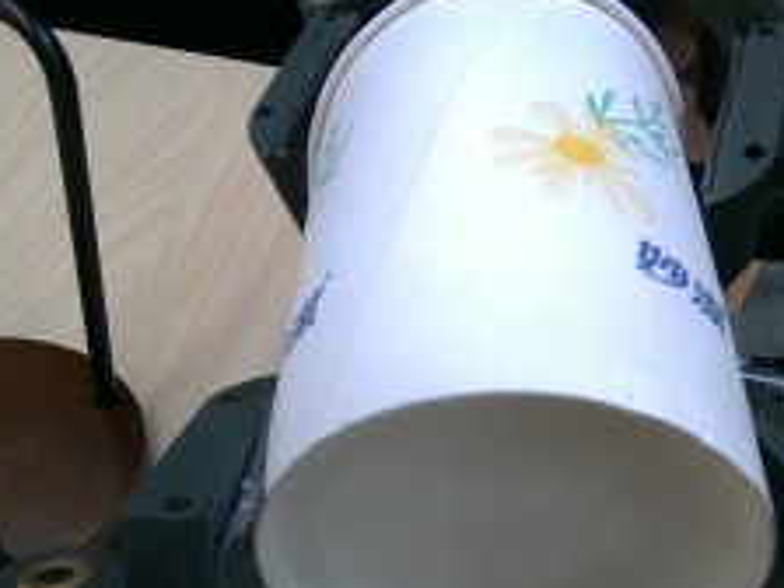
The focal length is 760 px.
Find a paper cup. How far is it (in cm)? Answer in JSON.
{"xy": [519, 526], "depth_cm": 7.0}
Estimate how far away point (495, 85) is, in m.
0.085
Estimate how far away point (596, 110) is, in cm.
8.4
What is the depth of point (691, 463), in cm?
6.4
